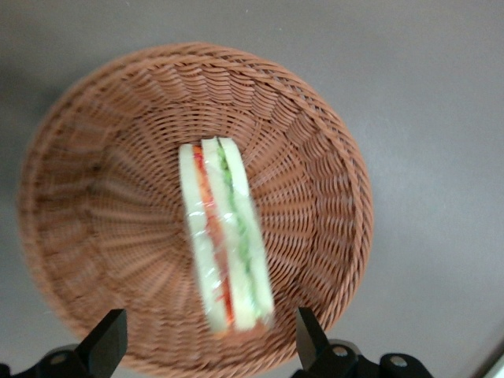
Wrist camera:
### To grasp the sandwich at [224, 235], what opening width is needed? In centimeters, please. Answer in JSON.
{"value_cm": 5.0}

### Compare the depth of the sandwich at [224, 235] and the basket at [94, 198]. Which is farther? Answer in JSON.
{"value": "basket"}

